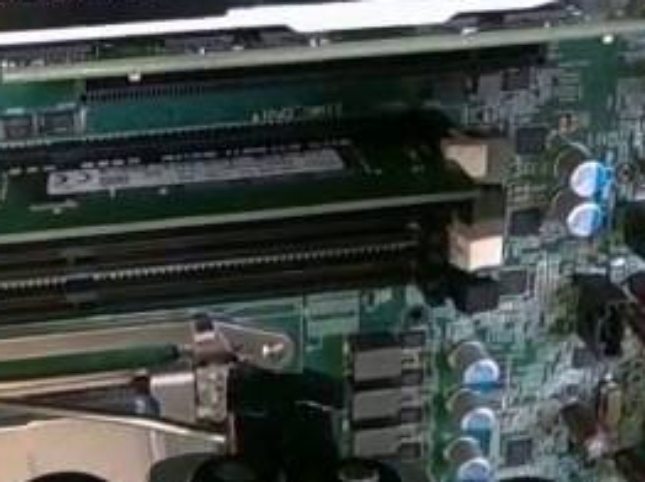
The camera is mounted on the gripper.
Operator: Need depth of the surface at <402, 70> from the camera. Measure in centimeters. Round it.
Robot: 18 cm
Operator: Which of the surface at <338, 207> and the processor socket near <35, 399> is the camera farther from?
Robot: The processor socket near <35, 399>
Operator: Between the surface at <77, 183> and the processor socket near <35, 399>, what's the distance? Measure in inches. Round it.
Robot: 2 in
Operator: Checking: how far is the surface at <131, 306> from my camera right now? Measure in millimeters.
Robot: 198 mm
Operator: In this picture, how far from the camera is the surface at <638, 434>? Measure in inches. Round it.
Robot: 10 in
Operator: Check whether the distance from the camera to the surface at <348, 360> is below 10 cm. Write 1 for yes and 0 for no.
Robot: 0
